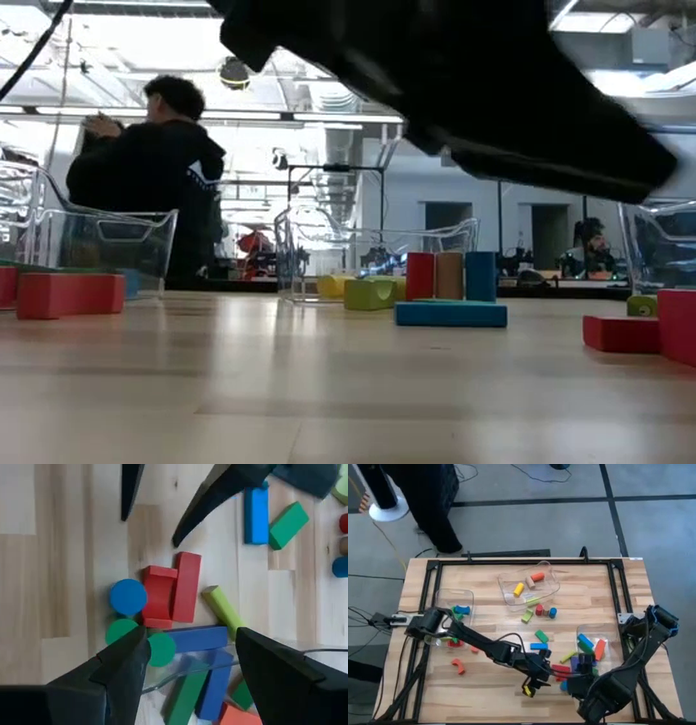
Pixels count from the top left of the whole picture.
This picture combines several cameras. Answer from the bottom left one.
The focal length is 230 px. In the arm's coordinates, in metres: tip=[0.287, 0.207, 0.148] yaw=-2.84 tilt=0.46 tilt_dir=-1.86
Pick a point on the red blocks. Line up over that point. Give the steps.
Red blocks: pixel (169, 594)
Going straight down, the gripper lands at: (149, 616)
Gap right in the image ≈ 0.022 m
Gap up in the image ≈ 0.023 m
Image right, in the arm's axes = (cos(yaw), sin(yaw)) = (cos(-2.84), sin(-2.84)) = (-0.955, -0.297)
Image up, in the arm's axes = (-sin(yaw), cos(yaw)) = (0.297, -0.955)
Move = gap right · image right + gap up · image up = 0.022 · (-0.955, -0.297) + 0.023 · (0.297, -0.955) = (-0.014, -0.028) m
Target = tip + move = (0.287, 0.207) + (-0.014, -0.028) = (0.273, 0.179) m
Distance to move = √((-0.014)² + (-0.028)²) = 0.031 m
Lined up to begin with (within 0.02 m)? 0.031 ≥ 0.02, so no
